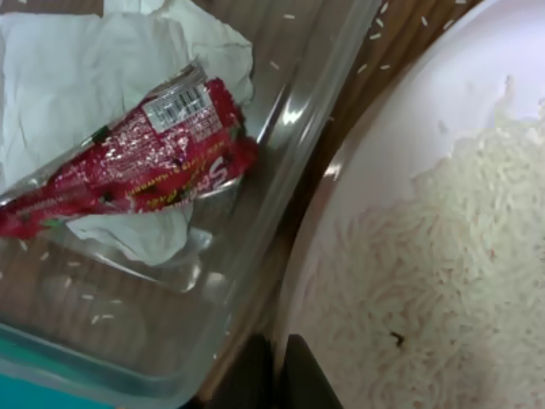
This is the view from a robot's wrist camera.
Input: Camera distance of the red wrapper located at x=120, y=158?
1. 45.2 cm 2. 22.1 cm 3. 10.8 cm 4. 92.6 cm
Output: 2
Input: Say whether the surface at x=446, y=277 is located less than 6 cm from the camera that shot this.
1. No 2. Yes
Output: 1
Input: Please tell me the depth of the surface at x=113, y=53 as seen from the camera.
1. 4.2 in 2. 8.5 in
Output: 2
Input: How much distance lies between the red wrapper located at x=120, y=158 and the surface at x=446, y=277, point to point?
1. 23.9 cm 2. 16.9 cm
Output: 2
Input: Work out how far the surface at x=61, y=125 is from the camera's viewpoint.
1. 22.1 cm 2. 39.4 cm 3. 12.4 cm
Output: 1
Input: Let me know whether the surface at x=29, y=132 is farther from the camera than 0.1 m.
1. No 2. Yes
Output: 2
